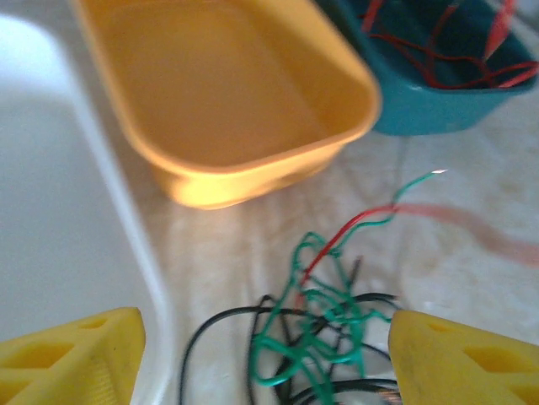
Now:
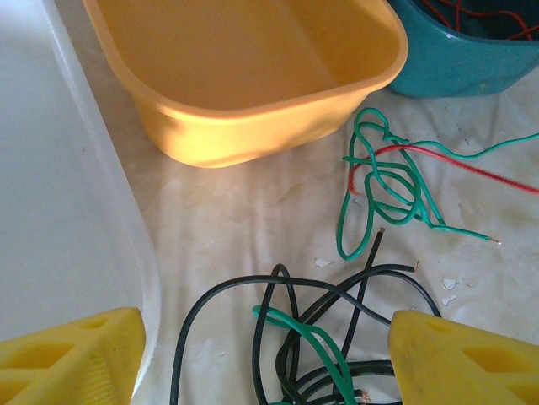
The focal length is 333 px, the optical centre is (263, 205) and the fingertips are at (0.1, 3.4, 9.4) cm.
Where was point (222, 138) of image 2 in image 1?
[221, 187]
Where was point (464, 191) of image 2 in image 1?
[438, 220]
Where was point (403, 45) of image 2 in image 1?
[378, 100]
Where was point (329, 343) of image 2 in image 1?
[317, 366]
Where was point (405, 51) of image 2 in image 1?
[379, 104]
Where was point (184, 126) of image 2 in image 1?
[187, 179]
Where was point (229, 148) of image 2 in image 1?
[227, 193]
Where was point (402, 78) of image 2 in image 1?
[383, 121]
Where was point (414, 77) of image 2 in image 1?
[393, 119]
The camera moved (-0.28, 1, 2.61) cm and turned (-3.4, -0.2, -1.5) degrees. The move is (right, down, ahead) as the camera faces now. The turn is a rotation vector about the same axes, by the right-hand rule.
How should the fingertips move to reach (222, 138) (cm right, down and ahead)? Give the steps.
Same point in image 1: (221, 187)
Lens distortion: small
Corrected for the turn = (221, 187) rotated by (3.4, 0.2, 1.5) degrees = (223, 166)
Shift in y = 166 − 138 = 28 px
Pixels from centre = 166 − 205 = -39 px
Depth = (focal length × move down − pixels from centre × move ahead) / shift = (333 × 1 − (-39) × 2.61) / 28 = (333 − (-101.79)) / 28 = 434.79 / 28 = 15.5 cm
Right of the camera = (x − centre x) × depth / focal length = (222 − 263) × 15.5 / 333 = -1.9 cm
Down from the camera = (y − centre y) × depth / focal length = (138 − 205) × 15.5 / 333 = -3.1 cm
From the fingertips = (right, down, depth) − fingertips = (-1.9, -3.1, 15.5) − (0.1, 3.4, 9.4) = (-2.0, -6.5, 6.1) cm
Between the fingers? no
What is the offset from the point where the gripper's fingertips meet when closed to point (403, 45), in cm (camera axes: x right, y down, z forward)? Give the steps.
Same point in image 1: (378, 100)
Lens distortion: small
Corrected for the turn = (378, 100) rotated by (3.4, 0.2, 1.5) degrees = (385, 81)
Shift in y = 81 − 45 = 36 px
Pixels from centre = 81 − 205 = -124 px
Depth = (focal length × move down − pixels from centre × move ahead) / shift = (333 × 1 − (-124) × 2.61) / 36 = (333 − (-323.64)) / 36 = 656.64 / 36 = 18.2 cm
Right of the camera ≈ 7.8 cm
Down from the camera ≈ -8.9 cm
From the fingertips = (right, down, depth) − fingertips = (7.8, -8.9, 18.2) − (0.1, 3.4, 9.4) = (7.7, -12.3, 8.8) cm
Between the fingers? no
